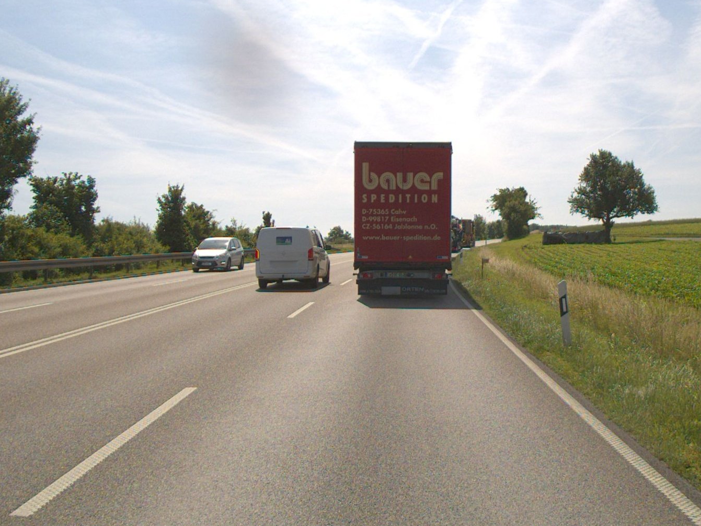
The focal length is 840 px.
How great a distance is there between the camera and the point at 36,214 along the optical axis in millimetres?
37937

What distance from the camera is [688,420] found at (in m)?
6.72

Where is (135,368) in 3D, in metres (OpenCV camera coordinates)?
(-2.57, 1.20, 10.31)

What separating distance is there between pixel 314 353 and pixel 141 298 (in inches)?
491

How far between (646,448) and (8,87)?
104 ft

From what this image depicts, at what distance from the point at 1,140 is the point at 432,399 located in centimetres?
2751

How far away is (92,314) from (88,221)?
2488cm

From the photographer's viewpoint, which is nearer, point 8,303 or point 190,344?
point 190,344

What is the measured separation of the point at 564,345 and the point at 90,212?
34.6 meters

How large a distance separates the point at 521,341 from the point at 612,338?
137 cm

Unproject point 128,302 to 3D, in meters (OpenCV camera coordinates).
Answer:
(-5.57, 0.94, 21.68)

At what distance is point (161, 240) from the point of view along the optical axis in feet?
179

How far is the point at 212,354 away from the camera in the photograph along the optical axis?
11.6 meters

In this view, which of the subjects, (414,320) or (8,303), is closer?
(414,320)

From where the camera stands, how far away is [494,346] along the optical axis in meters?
12.2

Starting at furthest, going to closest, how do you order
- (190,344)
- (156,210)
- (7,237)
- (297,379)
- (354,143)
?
1. (156,210)
2. (7,237)
3. (354,143)
4. (190,344)
5. (297,379)

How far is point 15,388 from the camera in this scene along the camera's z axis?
8.90m

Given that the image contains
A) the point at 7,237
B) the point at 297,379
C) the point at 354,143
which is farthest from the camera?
the point at 7,237

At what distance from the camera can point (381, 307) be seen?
1935cm

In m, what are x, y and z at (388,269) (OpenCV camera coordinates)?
(1.08, 0.17, 24.21)

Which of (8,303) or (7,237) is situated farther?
(7,237)

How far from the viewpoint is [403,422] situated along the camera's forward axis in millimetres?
7170

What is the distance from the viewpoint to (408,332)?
1405cm
